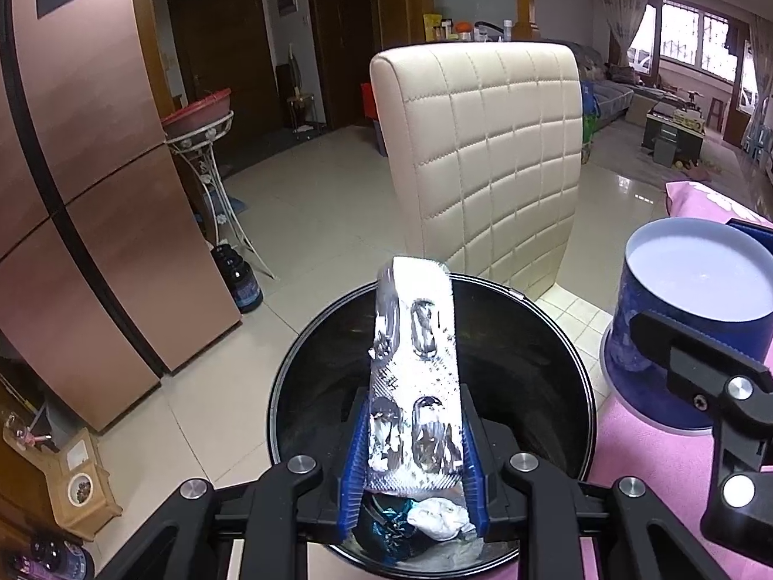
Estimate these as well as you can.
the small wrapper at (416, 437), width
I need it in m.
0.025 metres.
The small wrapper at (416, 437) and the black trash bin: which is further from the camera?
The black trash bin.
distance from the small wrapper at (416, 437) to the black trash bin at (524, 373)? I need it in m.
0.220 metres.
